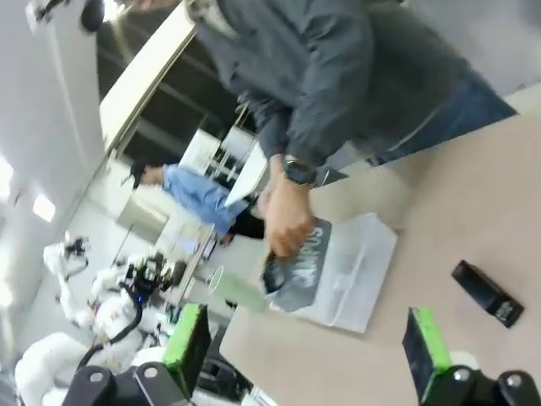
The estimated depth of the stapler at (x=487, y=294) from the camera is 38cm.
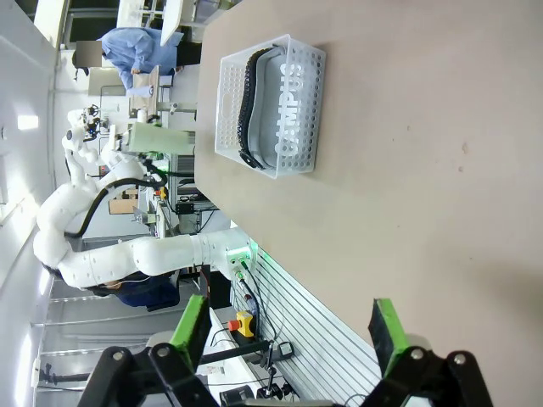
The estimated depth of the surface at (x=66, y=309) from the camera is 321cm.
